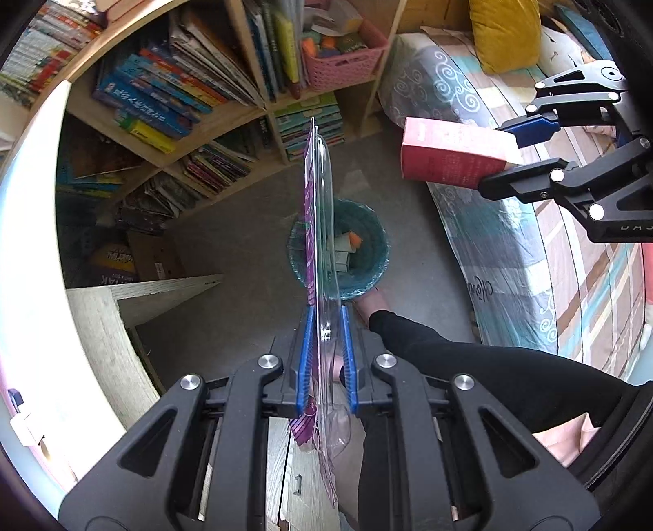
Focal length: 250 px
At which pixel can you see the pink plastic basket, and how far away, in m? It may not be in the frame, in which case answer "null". column 342, row 61, 0.39 m
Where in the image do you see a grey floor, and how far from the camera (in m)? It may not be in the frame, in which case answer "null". column 244, row 253, 0.84 m
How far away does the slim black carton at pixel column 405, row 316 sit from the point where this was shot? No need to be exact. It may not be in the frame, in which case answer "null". null
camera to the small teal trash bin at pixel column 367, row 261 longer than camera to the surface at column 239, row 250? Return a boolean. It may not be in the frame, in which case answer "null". false
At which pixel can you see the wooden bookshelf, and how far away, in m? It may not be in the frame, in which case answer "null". column 198, row 137, 0.48 m
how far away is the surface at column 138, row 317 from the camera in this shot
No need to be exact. 0.57 m
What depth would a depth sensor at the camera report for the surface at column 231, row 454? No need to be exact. 0.04 m
